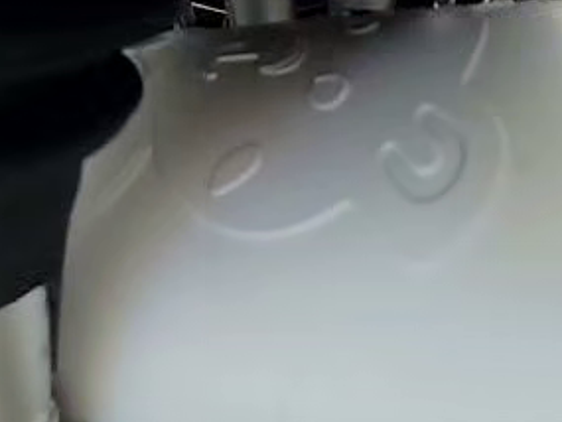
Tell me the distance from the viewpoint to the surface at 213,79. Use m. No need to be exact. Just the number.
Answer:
0.10
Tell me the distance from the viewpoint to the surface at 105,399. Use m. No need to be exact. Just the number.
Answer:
0.10
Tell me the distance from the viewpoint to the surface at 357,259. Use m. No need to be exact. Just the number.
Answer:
0.09
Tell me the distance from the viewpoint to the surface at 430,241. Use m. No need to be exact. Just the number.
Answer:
0.08
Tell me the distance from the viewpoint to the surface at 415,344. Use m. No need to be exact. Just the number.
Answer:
0.08
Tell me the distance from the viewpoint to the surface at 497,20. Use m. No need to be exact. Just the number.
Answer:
0.09
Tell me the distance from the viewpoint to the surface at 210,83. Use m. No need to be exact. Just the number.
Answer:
0.10
